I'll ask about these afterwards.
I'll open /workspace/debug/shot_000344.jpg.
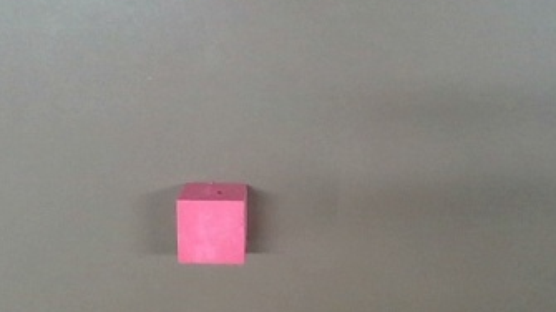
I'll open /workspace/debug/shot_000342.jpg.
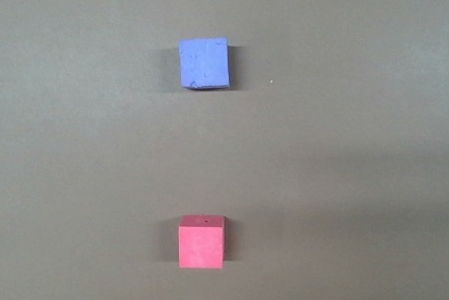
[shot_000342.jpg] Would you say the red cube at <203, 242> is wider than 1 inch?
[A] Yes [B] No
[A] Yes
